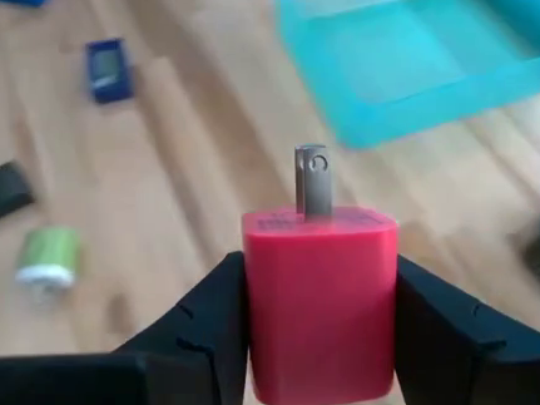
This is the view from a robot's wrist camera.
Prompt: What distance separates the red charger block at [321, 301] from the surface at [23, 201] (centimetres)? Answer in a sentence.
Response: The red charger block at [321, 301] and the surface at [23, 201] are 30.3 centimeters apart.

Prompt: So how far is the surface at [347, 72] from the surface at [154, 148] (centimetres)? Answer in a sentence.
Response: The surface at [347, 72] and the surface at [154, 148] are 19.8 centimeters apart.

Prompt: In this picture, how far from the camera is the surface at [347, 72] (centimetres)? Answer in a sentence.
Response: The distance from the camera to the surface at [347, 72] is 39.5 centimeters.

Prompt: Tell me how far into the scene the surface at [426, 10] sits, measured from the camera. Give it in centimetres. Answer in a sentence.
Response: From the viewpoint of this photo, the surface at [426, 10] is 44.1 centimeters away.

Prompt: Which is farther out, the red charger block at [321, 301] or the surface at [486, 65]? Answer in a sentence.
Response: Of the pair the red charger block at [321, 301] and the surface at [486, 65], the one farther out is the surface at [486, 65].

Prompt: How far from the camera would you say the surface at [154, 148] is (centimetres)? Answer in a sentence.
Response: The distance between the lens and the surface at [154, 148] is 34.5 centimeters.

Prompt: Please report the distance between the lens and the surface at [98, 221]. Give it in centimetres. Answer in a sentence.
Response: In this image, the depth of the surface at [98, 221] is roughly 31.4 centimeters.

